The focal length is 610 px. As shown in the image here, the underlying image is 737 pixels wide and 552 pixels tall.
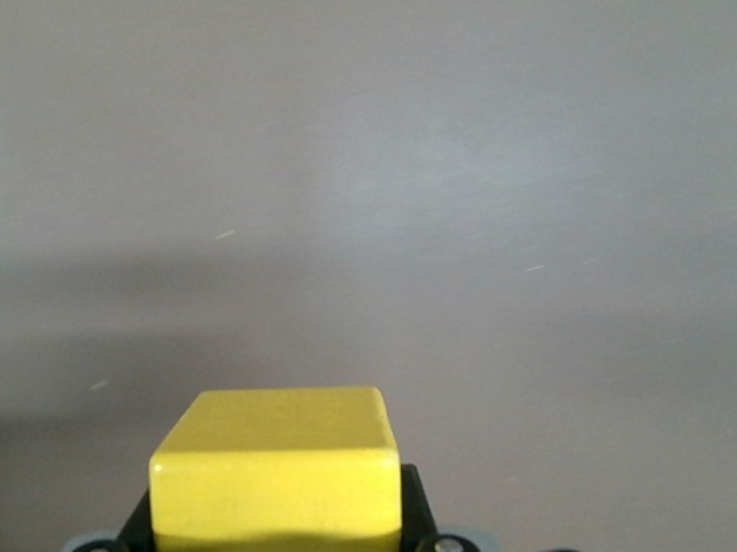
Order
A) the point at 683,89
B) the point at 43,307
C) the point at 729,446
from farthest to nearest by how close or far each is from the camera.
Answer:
the point at 729,446 > the point at 683,89 > the point at 43,307

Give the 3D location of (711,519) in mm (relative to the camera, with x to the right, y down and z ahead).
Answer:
(246, 176, 451)

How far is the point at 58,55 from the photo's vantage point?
0.37 meters

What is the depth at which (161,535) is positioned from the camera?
11.8 cm

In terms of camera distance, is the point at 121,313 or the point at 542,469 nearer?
the point at 121,313

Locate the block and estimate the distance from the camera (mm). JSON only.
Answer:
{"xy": [274, 496], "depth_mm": 117}

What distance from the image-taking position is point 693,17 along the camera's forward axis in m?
0.41

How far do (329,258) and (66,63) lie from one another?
210 mm

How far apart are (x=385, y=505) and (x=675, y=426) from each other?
39.0cm

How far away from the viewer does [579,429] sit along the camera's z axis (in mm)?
433

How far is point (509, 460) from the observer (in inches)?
16.90

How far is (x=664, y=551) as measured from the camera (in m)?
0.45

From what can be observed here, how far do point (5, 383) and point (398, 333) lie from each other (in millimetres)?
264

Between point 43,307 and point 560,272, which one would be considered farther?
point 560,272

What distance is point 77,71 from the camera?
372 mm

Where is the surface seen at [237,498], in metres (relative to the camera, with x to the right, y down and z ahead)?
(-0.026, 0.044, 0.117)

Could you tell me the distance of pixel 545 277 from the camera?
420 mm

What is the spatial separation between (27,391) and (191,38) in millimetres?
256
